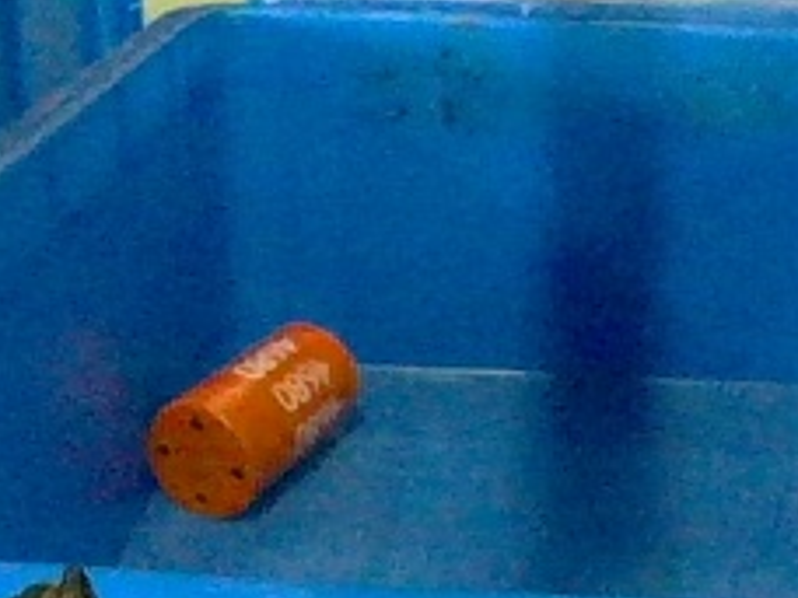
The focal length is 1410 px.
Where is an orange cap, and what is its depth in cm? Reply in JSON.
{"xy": [253, 414], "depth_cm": 49.8}
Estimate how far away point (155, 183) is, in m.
0.49
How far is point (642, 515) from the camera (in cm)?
51.9
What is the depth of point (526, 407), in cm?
58.4
